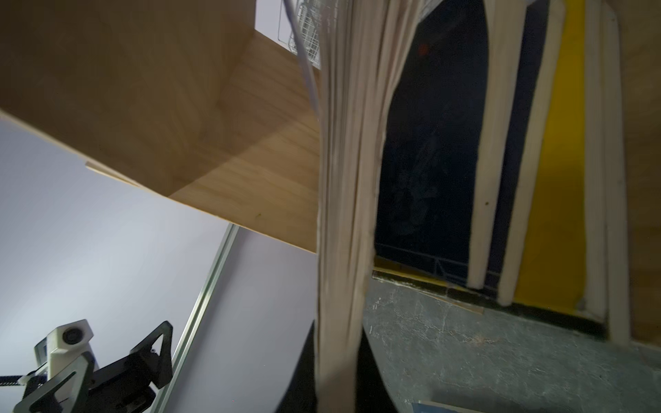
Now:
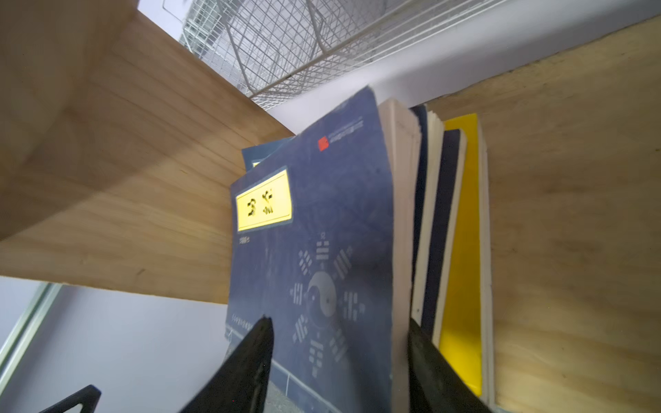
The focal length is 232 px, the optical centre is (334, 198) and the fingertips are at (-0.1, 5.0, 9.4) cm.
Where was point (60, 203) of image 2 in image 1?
[215, 163]
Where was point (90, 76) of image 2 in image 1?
[228, 78]
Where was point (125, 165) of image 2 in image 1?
[248, 138]
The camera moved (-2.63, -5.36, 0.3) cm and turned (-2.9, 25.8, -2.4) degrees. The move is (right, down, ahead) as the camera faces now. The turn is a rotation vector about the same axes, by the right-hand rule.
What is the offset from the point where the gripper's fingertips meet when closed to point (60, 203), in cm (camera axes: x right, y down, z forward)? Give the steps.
Same point in image 1: (215, 163)
Lens distortion: small
Corrected for the turn = (215, 163) rotated by (2.9, -25.8, 2.4) degrees = (26, 120)
Parallax in y = 120 − 203 = -83 px
Pixels from centre = 120 − 198 = -78 px
Depth = (focal length × move down − pixels from centre × move ahead) / parallax = (232 × (-5.36) − (-78) × 0.3) / (-83) = (-1243.52 − (-23.4)) / (-83) = -1220.12 / (-83) = 14.7 cm
Right of the camera = (x − centre x) × depth / focal length = (60 − 334) × 14.7 / 232 = -17.4 cm
Down from the camera = (y − centre y) × depth / focal length = (203 − 198) × 14.7 / 232 = 0.3 cm
Offset = (right, down, depth) − fingertips = (-17.4, 0.3, 14.7) − (-0.1, 5.0, 9.4) = (-17.3, -4.7, 5.3) cm
Is that point where the fingertips would close? no
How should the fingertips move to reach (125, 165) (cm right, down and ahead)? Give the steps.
Same point in image 1: (248, 138)
Lens distortion: small
Corrected for the turn = (248, 138) rotated by (2.9, -25.8, 2.4) degrees = (93, 94)
Parallax in y = 94 − 165 = -71 px
Pixels from centre = 94 − 198 = -104 px
Depth = (focal length × move down − pixels from centre × move ahead) / parallax = (232 × (-5.36) − (-104) × 0.3) / (-71) = (-1243.52 − (-31.2)) / (-71) = -1212.32 / (-71) = 17.1 cm
Right of the camera = (x − centre x) × depth / focal length = (125 − 334) × 17.1 / 232 = -15.4 cm
Down from the camera = (y − centre y) × depth / focal length = (165 − 198) × 17.1 / 232 = -2.4 cm
Offset = (right, down, depth) − fingertips = (-15.4, -2.4, 17.1) − (-0.1, 5.0, 9.4) = (-15.3, -7.4, 7.7) cm
Is that point where the fingertips would close? no
